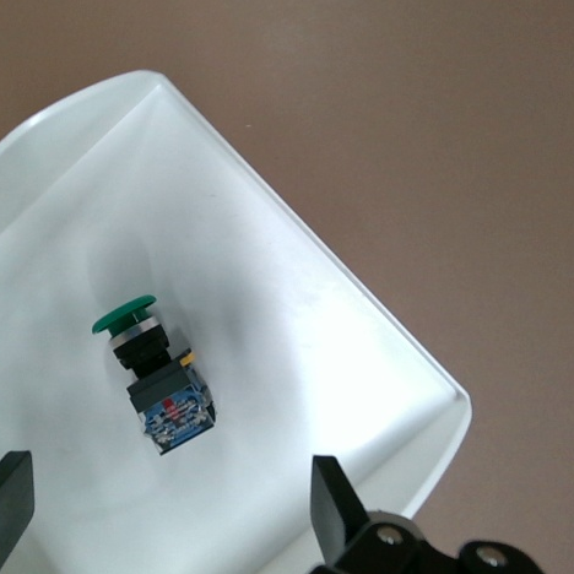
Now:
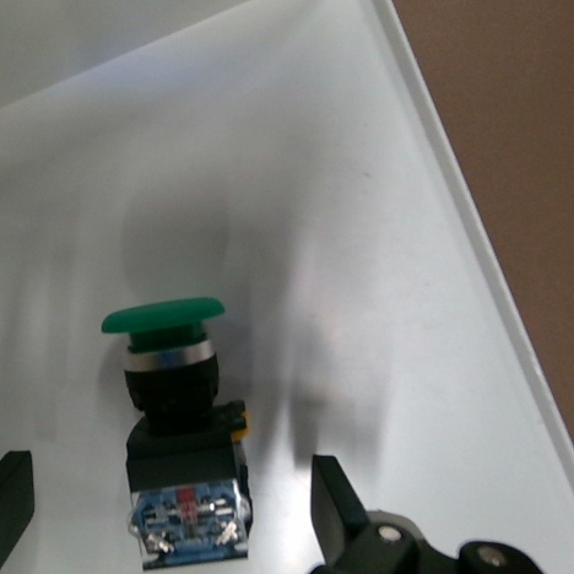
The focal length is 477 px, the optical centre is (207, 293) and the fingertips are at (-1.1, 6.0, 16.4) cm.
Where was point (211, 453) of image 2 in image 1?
[174, 375]
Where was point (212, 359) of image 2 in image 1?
[158, 326]
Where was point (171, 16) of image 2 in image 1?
[66, 160]
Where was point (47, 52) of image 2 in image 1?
[5, 207]
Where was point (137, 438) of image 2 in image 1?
[132, 383]
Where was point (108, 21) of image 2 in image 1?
[32, 179]
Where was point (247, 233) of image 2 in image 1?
[159, 253]
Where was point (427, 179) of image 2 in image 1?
[247, 185]
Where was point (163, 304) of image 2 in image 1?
[120, 307]
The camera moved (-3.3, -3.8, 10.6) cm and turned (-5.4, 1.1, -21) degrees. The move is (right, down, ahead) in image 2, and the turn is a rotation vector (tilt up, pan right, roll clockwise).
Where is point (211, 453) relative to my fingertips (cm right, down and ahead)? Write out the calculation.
In image 1: (174, 375)
Lens distortion: small
Without the rotation = (174, 375) rotated by (5.4, -1.1, 21) degrees = (146, 312)
Shift in y = 312 - 453 = -141 px
Pixels from centre = 312 - 293 = 19 px
Depth = (focal length · move down - pixels from centre · move ahead) / shift = (477 · (-3.8) - 19 · 10.6) / (-141) = (-1812.6 - 201.4) / (-141) = -2014 / (-141) = 14.3 cm
Right of the camera = (x - centre x) · depth / focal length = (211 - 207) · 14.3 / 477 = 0.1 cm
Down from the camera = (y - centre y) · depth / focal length = (453 - 293) · 14.3 / 477 = 4.8 cm
From the fingertips = (right, down, depth) - fingertips = (0.1, 4.8, 14.3) - (-1.1, 6.0, 16.4) = (1.2, -1.2, -2.1) cm
Between the fingers? maybe
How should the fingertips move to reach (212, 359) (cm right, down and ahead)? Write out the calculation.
In image 1: (158, 326)
Lens distortion: small
Without the rotation = (158, 326) rotated by (5.4, -1.1, 21) degrees = (148, 261)
Shift in y = 261 - 359 = -98 px
Pixels from centre = 261 - 293 = -32 px
Depth = (focal length · move down - pixels from centre · move ahead) / shift = (477 · (-3.8) - (-32) · 10.6) / (-98) = (-1812.6 - (-339.2)) / (-98) = -1473.4 / (-98) = 15.0 cm
Right of the camera = (x - centre x) · depth / focal length = (212 - 207) · 15.0 / 477 = 0.2 cm
Down from the camera = (y - centre y) · depth / focal length = (359 - 293) · 15.0 / 477 = 2.1 cm
From the fingertips = (right, down, depth) - fingertips = (0.2, 2.1, 15.0) - (-1.1, 6.0, 16.4) = (1.3, -3.9, -1.4) cm
Between the fingers? no
